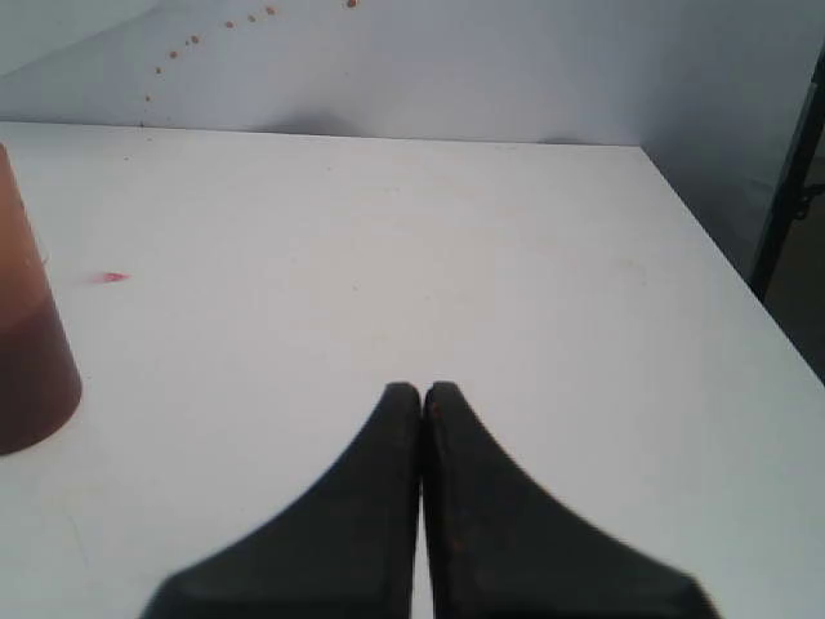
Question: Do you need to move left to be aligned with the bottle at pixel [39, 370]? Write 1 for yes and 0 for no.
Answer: 1

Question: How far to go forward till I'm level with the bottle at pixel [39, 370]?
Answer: Approx. 19.7 centimeters

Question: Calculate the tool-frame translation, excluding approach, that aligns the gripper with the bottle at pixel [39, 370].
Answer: 19.2 centimeters to the left, 8.4 centimeters down

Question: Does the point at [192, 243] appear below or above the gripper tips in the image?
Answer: Above

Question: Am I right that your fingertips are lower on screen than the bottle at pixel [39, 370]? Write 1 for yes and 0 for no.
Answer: 1

